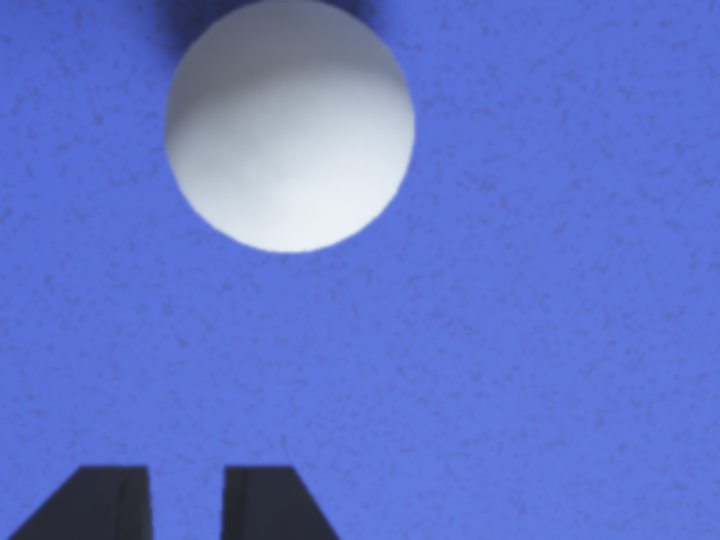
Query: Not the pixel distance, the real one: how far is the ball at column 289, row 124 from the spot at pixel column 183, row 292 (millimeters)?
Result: 53 mm
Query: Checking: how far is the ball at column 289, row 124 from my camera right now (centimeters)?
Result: 15.1 cm
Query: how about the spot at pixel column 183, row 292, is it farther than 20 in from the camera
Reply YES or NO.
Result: NO
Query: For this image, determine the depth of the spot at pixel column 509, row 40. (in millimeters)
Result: 179 mm
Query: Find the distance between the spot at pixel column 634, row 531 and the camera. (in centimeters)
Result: 22.6 cm
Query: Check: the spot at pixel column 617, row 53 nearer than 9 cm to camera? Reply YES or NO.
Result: NO
